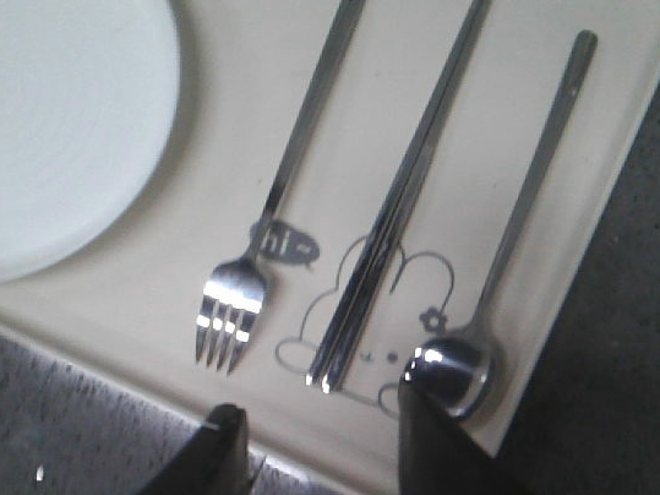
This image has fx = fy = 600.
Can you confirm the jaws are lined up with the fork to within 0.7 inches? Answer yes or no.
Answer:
no
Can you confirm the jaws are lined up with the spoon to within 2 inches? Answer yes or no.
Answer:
no
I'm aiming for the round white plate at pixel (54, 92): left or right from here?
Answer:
left
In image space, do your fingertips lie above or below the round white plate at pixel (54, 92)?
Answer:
below
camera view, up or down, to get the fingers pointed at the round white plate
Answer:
up
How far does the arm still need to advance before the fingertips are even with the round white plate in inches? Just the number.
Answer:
7.2
